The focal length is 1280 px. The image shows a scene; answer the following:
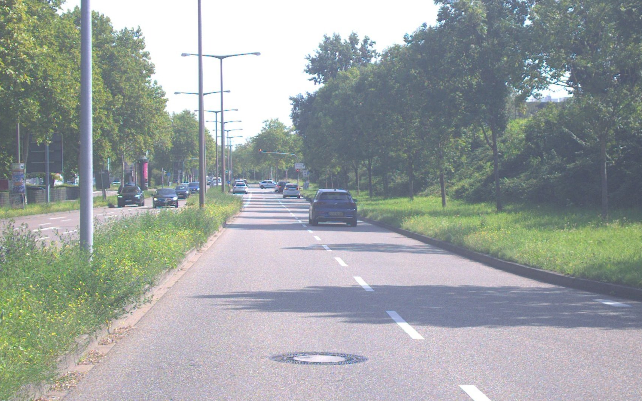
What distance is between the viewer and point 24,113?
6585 centimetres

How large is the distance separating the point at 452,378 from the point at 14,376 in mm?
3611

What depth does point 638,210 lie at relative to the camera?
37.5 meters

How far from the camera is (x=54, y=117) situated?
75125mm

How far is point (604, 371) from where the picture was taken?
1088 centimetres

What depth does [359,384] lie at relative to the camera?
9.90 meters

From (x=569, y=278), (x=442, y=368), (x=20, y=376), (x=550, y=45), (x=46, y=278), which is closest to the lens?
(x=20, y=376)

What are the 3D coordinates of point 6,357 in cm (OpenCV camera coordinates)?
(-222, 110, 903)

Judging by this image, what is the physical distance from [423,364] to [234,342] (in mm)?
2216

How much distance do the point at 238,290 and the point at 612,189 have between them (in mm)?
24554

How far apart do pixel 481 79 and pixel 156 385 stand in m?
41.7

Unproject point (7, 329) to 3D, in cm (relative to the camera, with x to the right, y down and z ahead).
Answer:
(-253, 103, 1035)

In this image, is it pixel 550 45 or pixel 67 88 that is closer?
pixel 550 45

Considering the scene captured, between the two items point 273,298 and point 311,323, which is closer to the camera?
point 311,323

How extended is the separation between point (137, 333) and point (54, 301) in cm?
235

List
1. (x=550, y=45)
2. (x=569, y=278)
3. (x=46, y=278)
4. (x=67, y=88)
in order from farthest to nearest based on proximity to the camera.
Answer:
1. (x=67, y=88)
2. (x=550, y=45)
3. (x=569, y=278)
4. (x=46, y=278)

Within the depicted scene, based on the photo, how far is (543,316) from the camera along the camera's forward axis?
51.0ft

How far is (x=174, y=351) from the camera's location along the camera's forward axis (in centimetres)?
1181

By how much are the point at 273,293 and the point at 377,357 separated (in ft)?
22.2

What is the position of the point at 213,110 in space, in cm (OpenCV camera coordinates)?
(-428, -356, 5082)

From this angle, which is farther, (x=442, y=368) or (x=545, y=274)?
(x=545, y=274)

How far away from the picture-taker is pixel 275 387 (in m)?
9.78

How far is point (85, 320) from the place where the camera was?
34.4 feet
